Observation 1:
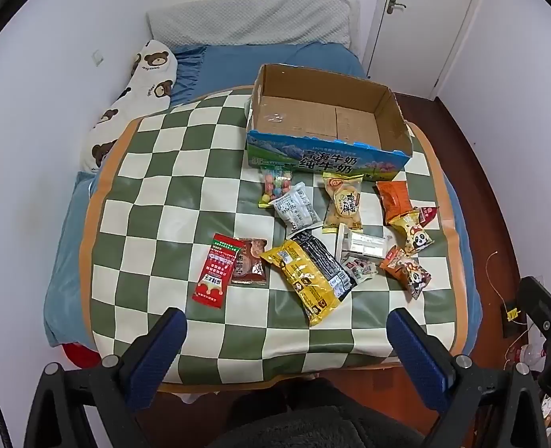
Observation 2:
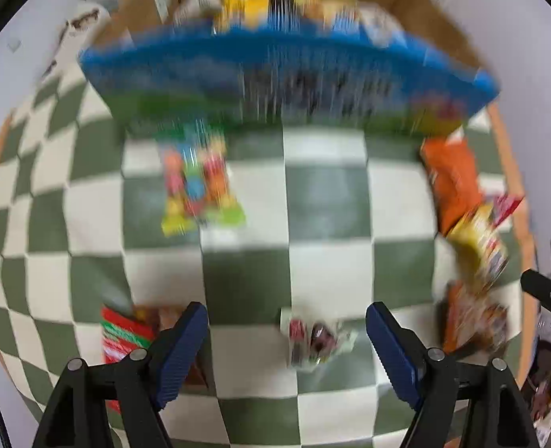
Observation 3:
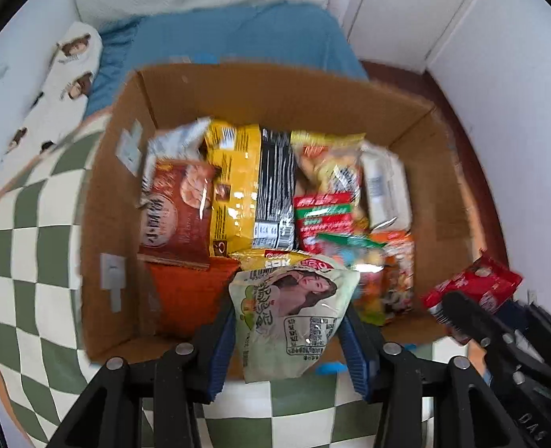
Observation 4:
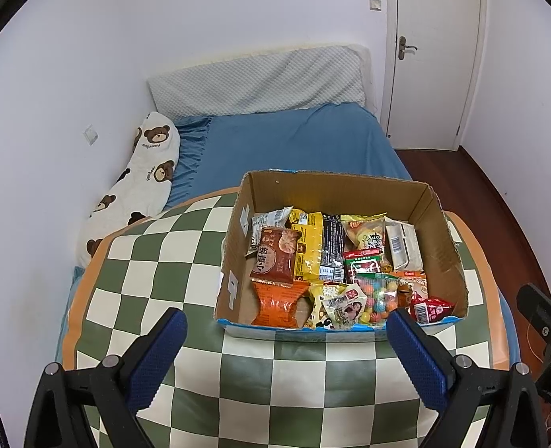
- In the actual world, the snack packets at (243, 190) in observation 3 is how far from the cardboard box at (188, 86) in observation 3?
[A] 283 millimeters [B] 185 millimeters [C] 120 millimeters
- [C]
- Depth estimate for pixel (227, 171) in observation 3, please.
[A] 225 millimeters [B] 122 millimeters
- [A]
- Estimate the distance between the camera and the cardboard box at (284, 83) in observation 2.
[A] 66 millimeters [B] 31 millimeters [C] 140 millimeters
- [C]
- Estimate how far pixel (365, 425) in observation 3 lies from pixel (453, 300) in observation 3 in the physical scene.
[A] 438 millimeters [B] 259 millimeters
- [B]
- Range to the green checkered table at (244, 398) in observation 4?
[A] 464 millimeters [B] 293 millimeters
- [B]
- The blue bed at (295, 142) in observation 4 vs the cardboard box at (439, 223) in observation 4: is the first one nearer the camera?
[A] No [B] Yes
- [A]
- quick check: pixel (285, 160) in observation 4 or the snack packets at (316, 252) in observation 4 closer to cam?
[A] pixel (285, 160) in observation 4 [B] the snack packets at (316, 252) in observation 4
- [B]
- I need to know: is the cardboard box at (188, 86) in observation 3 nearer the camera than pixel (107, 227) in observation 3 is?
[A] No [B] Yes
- [A]
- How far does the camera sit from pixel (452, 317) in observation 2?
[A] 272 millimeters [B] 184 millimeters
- [B]
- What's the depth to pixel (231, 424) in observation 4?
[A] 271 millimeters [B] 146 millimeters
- [A]
